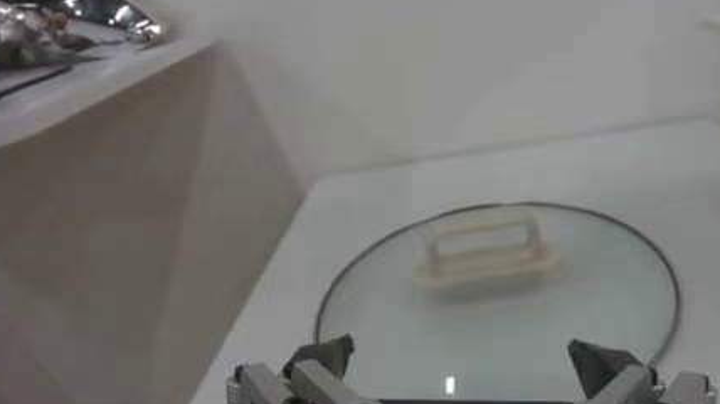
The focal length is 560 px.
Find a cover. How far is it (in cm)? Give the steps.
Pixel: (498, 297)
Edges: (324, 298), (680, 303)
Span in the image = sqrt((680 - 324)**2 + (303 - 298)**2) = 356 px
True span ~ 28.9 cm
Depth = focal length * true span / span in the image = 560 * 28.9 / 356 = 45.5 cm
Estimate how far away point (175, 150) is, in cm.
74.7
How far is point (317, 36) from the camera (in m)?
0.664
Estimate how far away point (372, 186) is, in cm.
67.9
